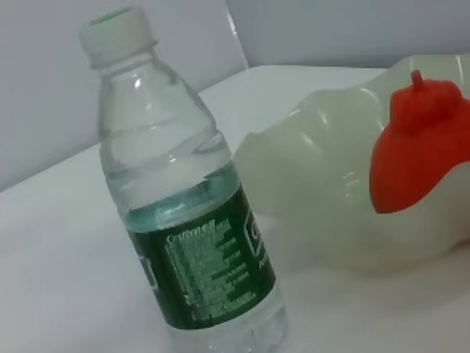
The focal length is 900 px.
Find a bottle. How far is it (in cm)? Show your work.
Position in the image: (171, 177)
Edges: (120, 213), (233, 168)
Span in pixels = √((233 − 120)² + (213 − 168)²) = 122 px
Real span ≈ 5.6 cm
Distance from the camera = focal length × real span / span in pixels = 900 × 5.6 / 122 = 41.3 cm
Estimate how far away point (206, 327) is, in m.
0.416
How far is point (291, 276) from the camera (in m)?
0.501
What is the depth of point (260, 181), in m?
0.538
